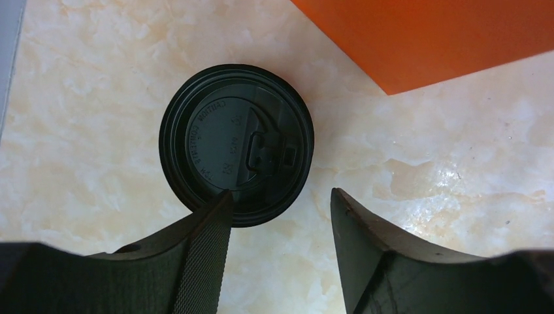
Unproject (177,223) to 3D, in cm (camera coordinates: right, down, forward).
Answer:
(-3.5, 2.2, 9.5)

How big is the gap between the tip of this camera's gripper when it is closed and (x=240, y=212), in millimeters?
45

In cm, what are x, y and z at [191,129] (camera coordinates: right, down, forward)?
(-5.6, -1.7, 17.6)

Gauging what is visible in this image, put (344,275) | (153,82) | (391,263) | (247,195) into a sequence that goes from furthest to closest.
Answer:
(153,82)
(247,195)
(344,275)
(391,263)

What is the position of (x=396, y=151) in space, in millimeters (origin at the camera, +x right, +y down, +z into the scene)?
(79, -4, 193)

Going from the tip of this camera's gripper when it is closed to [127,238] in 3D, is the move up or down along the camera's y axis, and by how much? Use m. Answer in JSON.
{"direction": "down", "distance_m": 0.051}

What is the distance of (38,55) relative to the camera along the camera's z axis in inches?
8.98

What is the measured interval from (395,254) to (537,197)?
0.604 feet

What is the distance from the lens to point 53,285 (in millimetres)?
36

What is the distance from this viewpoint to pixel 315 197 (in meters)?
0.209

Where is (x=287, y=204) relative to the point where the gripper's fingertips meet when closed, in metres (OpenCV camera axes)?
(0.003, 0.010, 0.028)

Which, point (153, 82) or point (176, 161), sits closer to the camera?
point (176, 161)

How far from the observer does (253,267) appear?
0.746 feet

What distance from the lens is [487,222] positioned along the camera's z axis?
19.1 cm

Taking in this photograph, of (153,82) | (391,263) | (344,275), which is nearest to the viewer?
(391,263)

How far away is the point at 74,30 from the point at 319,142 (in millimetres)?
210

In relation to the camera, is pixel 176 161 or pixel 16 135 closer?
pixel 176 161

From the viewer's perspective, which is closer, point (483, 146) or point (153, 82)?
point (483, 146)

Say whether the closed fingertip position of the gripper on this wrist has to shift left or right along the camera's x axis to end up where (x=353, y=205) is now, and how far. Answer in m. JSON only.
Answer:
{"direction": "right", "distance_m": 0.029}

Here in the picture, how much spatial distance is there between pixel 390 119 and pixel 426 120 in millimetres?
23

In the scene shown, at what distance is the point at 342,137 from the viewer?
198mm

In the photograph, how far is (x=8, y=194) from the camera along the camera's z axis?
257 mm

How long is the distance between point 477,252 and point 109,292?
227mm

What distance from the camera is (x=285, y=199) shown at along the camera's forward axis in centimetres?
17.7

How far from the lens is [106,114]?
226 mm

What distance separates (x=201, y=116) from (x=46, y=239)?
0.215 m

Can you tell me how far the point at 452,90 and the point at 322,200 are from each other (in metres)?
0.113
